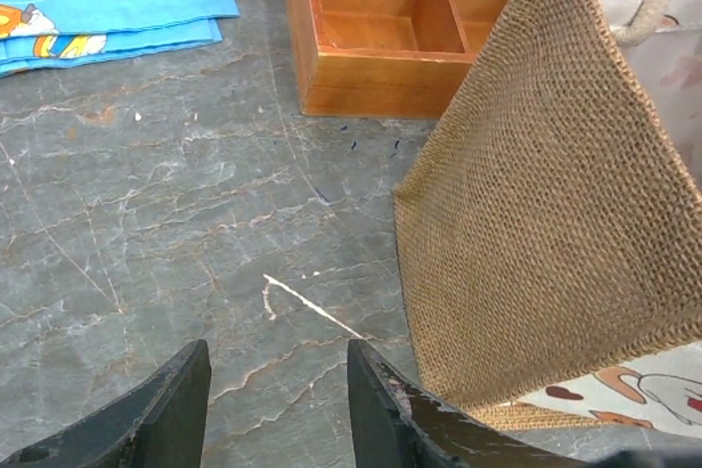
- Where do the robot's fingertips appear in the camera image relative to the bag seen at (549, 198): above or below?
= below
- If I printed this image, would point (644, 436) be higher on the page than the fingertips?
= no
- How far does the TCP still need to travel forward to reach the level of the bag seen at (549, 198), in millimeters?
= 56
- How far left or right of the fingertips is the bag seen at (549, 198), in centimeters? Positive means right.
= 9.5
